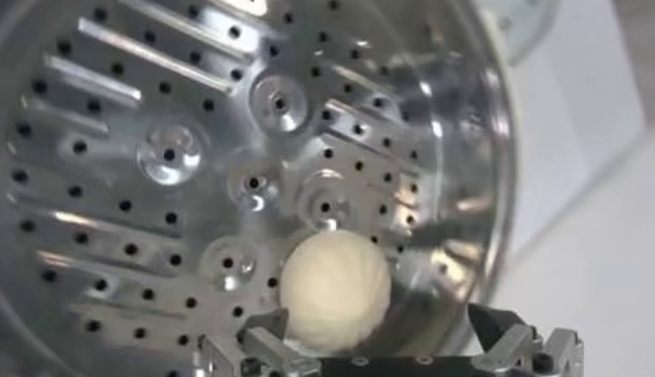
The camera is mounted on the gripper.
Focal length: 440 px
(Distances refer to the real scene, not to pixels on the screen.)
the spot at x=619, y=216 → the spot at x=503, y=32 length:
280 millimetres
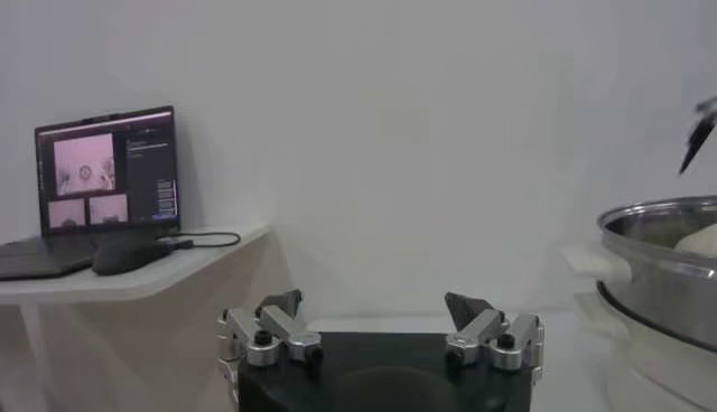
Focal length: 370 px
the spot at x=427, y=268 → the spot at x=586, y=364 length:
288 millimetres
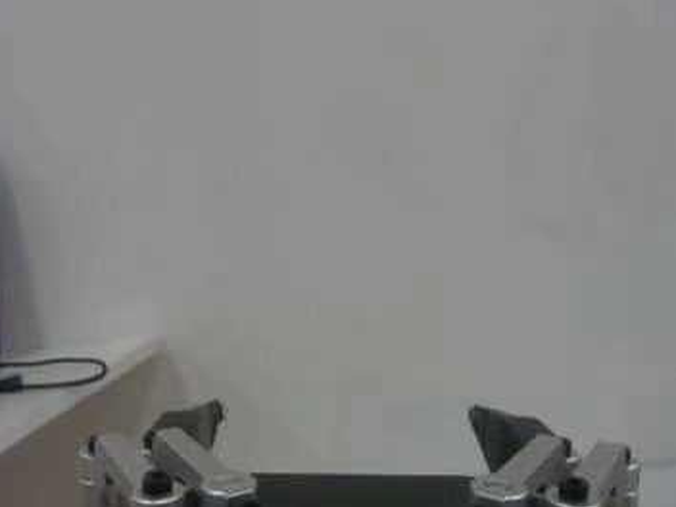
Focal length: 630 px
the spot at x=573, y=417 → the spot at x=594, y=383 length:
43 millimetres
